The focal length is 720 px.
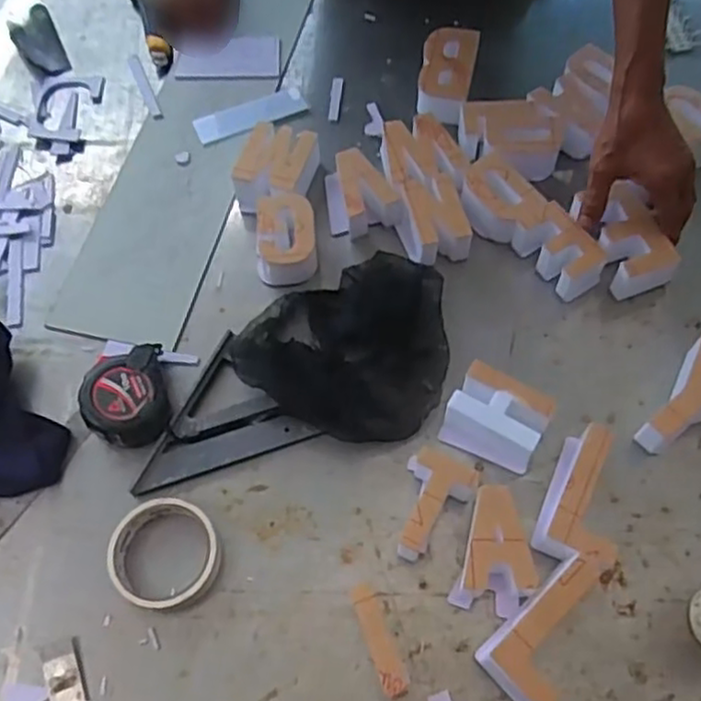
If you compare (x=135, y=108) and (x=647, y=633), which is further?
(x=135, y=108)

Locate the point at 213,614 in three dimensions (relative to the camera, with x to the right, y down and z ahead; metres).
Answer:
(-0.114, 0.221, 0.603)

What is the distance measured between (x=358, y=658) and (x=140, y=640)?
18.0 cm

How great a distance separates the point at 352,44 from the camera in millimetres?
908

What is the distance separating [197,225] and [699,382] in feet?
1.719

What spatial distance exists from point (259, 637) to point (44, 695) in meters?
0.176

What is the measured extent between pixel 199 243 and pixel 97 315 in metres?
0.130

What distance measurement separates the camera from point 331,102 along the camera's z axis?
87.4 centimetres

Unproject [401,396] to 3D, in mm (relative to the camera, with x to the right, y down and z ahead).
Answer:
(48, 43, 680)

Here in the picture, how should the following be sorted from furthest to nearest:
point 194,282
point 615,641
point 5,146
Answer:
point 5,146 > point 194,282 > point 615,641

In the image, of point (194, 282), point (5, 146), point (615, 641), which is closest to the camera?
point (615, 641)

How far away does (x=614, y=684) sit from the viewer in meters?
0.568

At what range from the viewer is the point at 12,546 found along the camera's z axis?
2.088 feet

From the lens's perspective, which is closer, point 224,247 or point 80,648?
point 80,648

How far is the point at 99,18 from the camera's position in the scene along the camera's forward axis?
37.79 inches

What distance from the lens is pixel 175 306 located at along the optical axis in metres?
0.739

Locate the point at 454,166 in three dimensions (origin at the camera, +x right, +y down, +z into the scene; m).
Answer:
(0.111, -0.195, 0.767)

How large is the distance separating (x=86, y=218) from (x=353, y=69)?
1.215 ft

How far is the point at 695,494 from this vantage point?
0.637 meters

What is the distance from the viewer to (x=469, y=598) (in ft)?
1.975

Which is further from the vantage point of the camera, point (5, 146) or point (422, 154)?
point (5, 146)

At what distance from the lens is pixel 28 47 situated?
0.934 metres

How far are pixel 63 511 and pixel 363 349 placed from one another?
312 mm
